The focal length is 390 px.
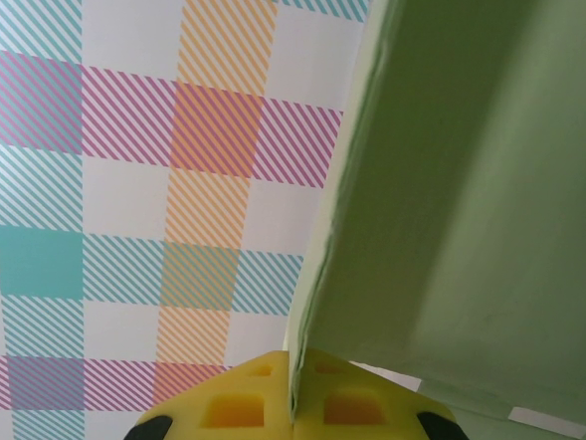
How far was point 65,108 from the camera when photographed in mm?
381

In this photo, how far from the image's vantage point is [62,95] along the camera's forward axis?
377 millimetres

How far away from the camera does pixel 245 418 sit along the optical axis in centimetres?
7.1

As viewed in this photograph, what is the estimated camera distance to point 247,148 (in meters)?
0.419

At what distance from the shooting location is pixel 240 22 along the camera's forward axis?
1.229 feet

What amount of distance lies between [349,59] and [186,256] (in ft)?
0.923

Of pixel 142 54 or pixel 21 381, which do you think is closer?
pixel 142 54

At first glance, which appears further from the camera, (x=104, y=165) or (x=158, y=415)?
(x=104, y=165)

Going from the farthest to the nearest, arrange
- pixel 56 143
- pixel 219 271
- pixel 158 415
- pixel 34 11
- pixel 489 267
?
pixel 219 271 → pixel 56 143 → pixel 34 11 → pixel 489 267 → pixel 158 415

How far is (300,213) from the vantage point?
455 millimetres

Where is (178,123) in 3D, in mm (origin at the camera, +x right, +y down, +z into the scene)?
(-118, -99, 401)

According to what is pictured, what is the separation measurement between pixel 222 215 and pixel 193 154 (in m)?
0.075

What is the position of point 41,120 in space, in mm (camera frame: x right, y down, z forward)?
(-249, -98, 382)

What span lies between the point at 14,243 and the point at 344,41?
41.4 centimetres

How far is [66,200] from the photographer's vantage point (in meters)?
0.414

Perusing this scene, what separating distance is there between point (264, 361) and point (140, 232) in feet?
1.289

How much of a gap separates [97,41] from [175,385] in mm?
424

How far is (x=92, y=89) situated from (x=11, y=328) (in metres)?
0.306

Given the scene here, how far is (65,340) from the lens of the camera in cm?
47.6

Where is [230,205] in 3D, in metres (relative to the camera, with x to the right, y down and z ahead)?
(-0.071, -0.016, 0.441)

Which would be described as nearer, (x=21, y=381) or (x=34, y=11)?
(x=34, y=11)

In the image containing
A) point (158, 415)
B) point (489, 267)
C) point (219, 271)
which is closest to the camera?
point (158, 415)

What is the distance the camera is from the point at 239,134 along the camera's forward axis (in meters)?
0.413
